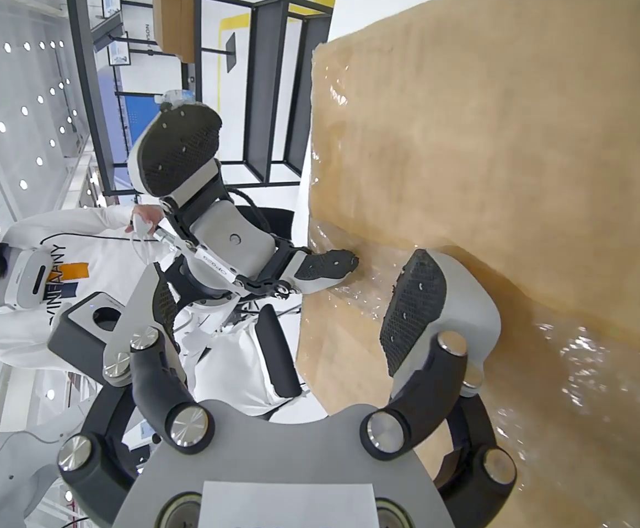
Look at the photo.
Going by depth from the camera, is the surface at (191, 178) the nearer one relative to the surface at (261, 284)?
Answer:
Yep
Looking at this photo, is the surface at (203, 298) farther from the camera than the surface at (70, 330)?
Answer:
Yep
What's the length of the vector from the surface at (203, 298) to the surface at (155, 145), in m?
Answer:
About 0.137 m
